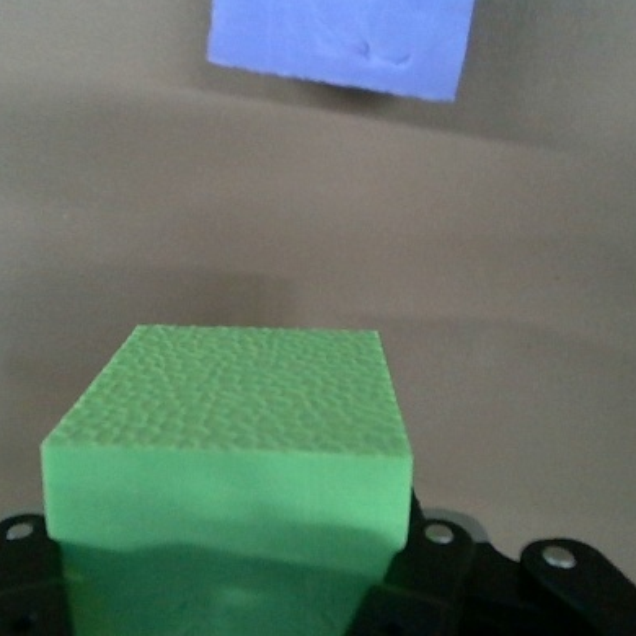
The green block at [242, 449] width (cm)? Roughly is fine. 6
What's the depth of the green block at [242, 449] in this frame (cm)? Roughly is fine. 10
